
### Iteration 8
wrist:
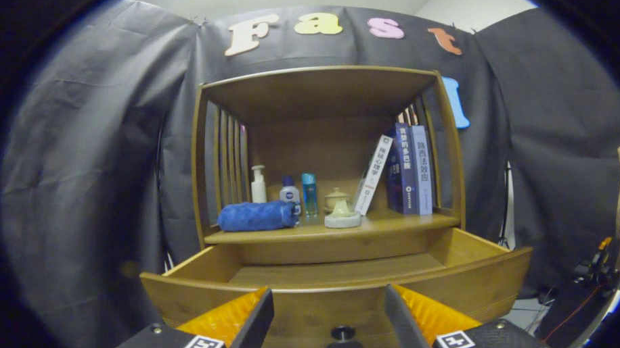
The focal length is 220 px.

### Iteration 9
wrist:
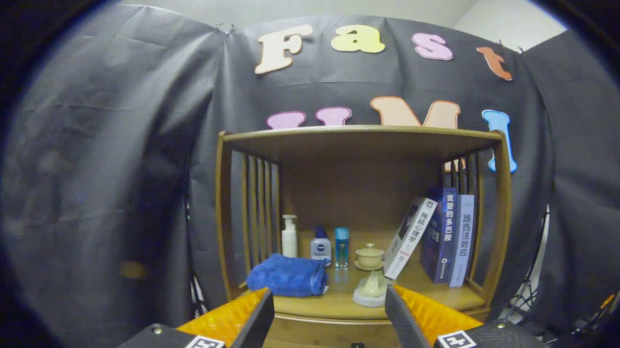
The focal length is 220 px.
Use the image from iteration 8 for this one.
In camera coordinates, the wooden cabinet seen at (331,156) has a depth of 75.0 cm.
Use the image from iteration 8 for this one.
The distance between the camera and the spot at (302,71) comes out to 42.8 cm.
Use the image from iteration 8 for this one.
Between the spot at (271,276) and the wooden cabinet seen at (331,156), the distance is 48.9 cm.
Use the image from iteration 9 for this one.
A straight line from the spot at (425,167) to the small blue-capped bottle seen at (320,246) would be 44.4 cm long.
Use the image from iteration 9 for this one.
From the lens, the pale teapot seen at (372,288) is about 36.0 cm away.
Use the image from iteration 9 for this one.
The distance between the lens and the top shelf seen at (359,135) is 38.5 cm.
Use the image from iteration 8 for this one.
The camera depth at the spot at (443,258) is 37.4 cm.
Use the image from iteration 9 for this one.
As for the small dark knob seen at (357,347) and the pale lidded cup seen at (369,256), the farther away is the pale lidded cup.
